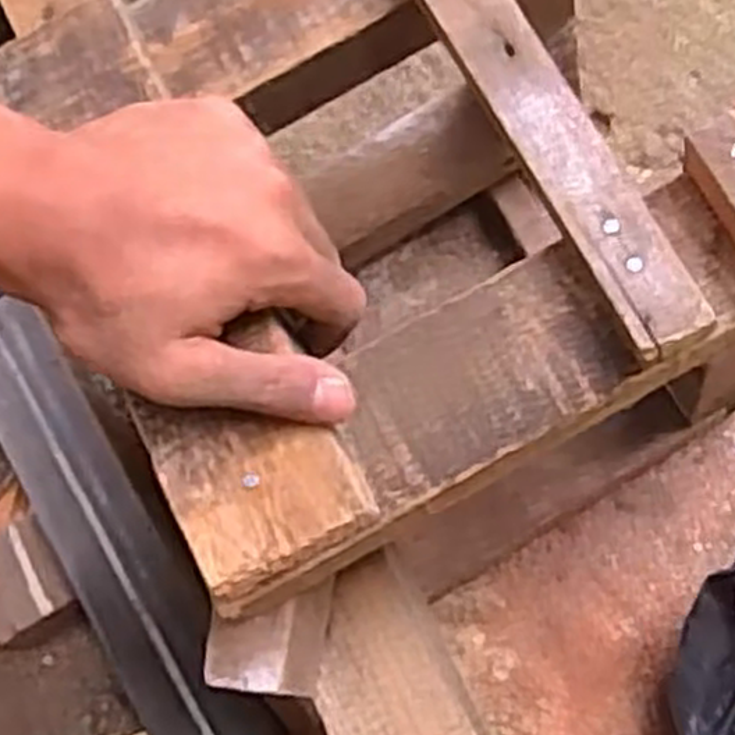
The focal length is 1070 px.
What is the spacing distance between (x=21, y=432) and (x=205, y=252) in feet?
1.07

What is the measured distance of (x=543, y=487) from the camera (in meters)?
0.55

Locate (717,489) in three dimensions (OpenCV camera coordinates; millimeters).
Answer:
(198, 69, 587)

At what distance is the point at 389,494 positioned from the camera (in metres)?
0.37

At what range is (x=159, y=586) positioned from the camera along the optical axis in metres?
0.59

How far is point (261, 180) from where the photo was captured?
0.36m

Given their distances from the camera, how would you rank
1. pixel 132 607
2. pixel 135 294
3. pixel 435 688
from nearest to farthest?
1. pixel 135 294
2. pixel 435 688
3. pixel 132 607

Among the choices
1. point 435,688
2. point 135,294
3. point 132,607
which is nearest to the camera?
point 135,294

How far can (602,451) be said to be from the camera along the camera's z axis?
546mm

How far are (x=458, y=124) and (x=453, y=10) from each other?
21.3 cm

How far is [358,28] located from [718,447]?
0.32m

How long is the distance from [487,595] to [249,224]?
0.31 m

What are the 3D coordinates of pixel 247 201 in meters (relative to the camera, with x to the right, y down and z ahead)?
(-0.039, -0.055, 0.358)

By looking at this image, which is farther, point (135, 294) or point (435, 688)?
point (435, 688)

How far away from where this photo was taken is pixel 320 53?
1.381 feet

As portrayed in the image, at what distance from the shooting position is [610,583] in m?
0.58

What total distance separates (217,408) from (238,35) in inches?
6.16

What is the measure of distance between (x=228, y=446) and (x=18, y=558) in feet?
1.06

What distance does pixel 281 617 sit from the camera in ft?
1.35

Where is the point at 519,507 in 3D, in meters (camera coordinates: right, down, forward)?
(0.079, 0.072, 0.547)

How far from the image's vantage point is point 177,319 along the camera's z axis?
0.35 meters
